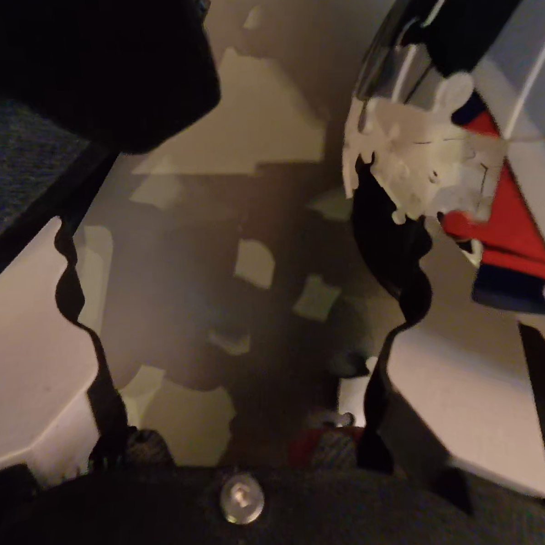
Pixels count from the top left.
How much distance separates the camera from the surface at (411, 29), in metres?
0.069 metres
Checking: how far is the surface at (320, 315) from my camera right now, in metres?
0.149 metres
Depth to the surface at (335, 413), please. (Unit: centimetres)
14.5 centimetres
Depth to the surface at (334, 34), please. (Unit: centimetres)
16.8 centimetres
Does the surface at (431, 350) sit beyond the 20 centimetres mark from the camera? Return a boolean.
False
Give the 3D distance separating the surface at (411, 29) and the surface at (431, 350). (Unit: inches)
2.5 inches
